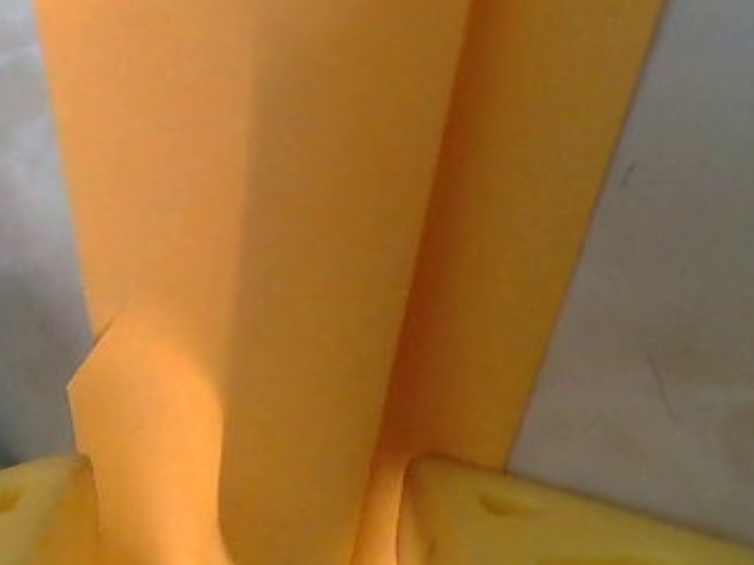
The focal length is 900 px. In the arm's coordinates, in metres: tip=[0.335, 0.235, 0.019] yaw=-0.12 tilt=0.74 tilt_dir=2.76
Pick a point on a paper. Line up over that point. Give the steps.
Paper: at (253, 5)
Spot straight below the gripper: (269, 497)
Offset right in the picture ≈ -0.007 m
Offset up in the picture ≈ 0.050 m
Picture right, in the arm's axes = (cos(yaw), sin(yaw)) = (cos(-0.12), sin(-0.12)) = (0.993, -0.120)
Picture up, in the arm's axes = (-sin(yaw), cos(yaw)) = (0.120, 0.993)
Move = offset right · picture right + offset up · picture up = -0.007 · (0.993, -0.120) + 0.050 · (0.120, 0.993) = (-0.001, 0.050) m
Goal = tip + move = (0.335, 0.235) + (-0.001, 0.050) = (0.334, 0.285) m
Length of the move = √((-0.001)² + 0.050²) = 0.050 m
Lined up to begin with (within 0.02 m)? 0.050 ≥ 0.02, so no
